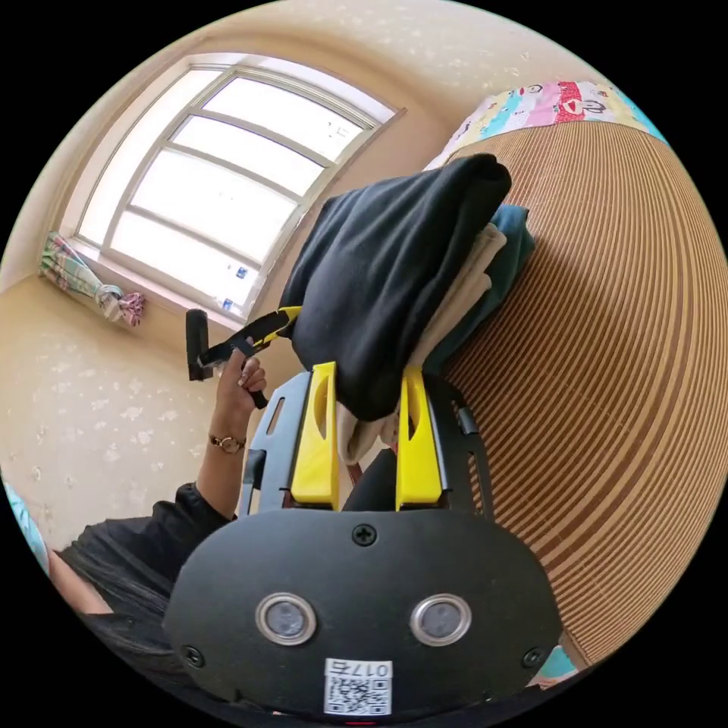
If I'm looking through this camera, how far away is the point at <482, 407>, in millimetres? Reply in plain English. Close to 158 millimetres.
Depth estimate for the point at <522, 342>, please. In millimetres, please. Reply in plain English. That's 148 millimetres.
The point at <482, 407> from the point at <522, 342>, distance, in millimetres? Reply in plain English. Around 65 millimetres, point to point.
